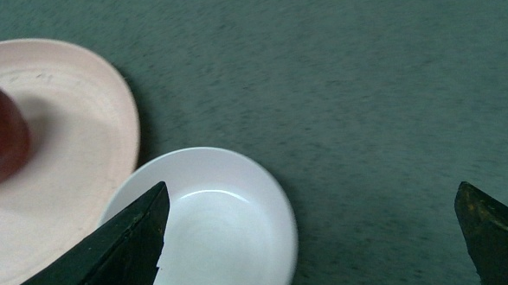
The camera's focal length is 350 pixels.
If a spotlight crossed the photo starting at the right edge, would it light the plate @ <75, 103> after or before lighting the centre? After.
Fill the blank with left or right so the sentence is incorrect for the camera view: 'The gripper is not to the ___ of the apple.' Right.
